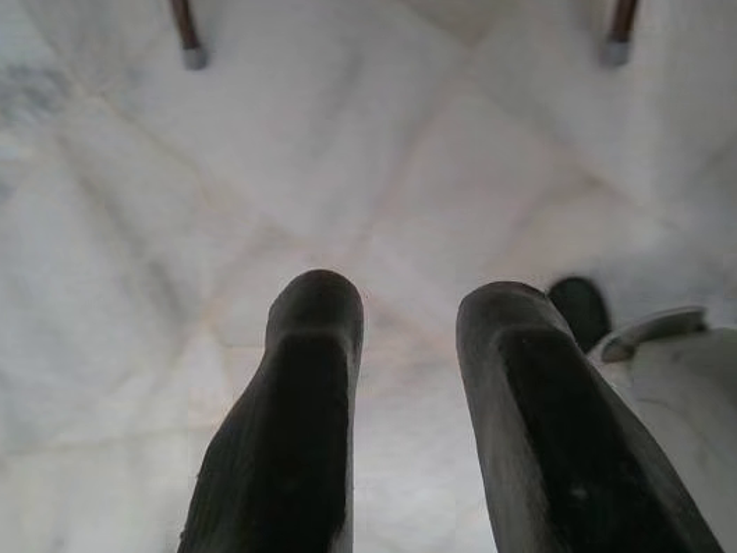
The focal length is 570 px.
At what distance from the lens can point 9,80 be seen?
69.9 cm

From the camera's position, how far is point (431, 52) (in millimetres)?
612

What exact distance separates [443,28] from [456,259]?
25.0cm

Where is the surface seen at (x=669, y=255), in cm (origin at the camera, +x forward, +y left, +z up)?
(58.9, -31.3, 2.2)

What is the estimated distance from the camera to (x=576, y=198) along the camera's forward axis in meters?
0.599

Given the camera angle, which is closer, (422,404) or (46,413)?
(422,404)

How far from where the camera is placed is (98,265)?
69.6 cm

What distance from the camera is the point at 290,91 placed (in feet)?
2.094

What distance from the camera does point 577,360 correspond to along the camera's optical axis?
0.235 feet

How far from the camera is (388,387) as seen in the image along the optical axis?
2.118 feet

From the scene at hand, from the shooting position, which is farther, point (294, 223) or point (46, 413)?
point (46, 413)

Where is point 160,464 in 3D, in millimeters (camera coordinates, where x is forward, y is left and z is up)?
(704, 258, -234)

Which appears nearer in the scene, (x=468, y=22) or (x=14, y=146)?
(x=468, y=22)

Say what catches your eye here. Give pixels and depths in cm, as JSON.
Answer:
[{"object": "floor", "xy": [61, 220], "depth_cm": 70.0}]

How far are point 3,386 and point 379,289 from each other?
0.517 m

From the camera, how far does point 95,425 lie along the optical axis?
2.353 ft

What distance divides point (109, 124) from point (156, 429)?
375 mm

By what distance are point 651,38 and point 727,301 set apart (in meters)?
0.282
